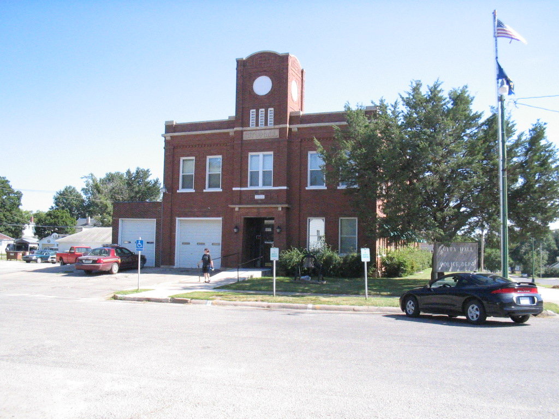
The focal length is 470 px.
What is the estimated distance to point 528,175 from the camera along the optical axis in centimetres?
1841

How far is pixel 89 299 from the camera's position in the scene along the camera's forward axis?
17531mm

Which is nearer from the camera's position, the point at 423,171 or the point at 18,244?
the point at 423,171

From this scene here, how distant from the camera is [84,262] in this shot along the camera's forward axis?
24438 millimetres

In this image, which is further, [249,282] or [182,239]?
[182,239]

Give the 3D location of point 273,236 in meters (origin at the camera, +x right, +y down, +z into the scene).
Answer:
(-0.32, 1.51, 26.30)

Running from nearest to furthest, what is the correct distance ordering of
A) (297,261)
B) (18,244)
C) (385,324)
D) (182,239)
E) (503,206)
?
(385,324) < (503,206) < (297,261) < (182,239) < (18,244)

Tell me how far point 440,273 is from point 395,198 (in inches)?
151

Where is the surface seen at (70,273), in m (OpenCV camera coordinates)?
(-11.68, 3.55, 26.25)

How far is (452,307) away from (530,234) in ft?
30.7

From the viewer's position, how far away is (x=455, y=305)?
1238 cm

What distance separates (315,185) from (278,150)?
2.84 metres

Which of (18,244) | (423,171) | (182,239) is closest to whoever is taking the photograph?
(423,171)

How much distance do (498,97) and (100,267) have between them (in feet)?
65.2

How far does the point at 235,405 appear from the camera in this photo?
17.7 ft

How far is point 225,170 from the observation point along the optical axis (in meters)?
27.2

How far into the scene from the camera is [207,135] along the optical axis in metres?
27.7

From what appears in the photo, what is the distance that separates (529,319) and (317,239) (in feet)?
45.0

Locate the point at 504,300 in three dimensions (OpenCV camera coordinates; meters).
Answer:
(5.48, 2.22, 11.45)

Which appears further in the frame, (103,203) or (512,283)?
(103,203)

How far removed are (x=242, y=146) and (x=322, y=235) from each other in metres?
6.80

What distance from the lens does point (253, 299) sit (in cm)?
1641

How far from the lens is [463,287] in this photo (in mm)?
12445
